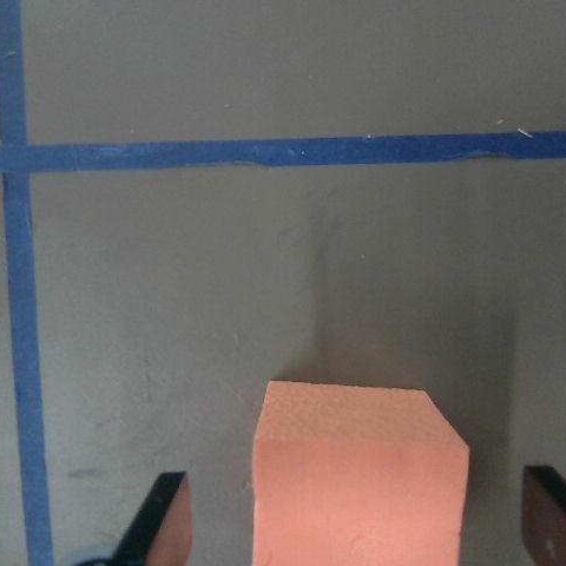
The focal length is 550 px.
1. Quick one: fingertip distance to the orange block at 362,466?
About 14 millimetres.
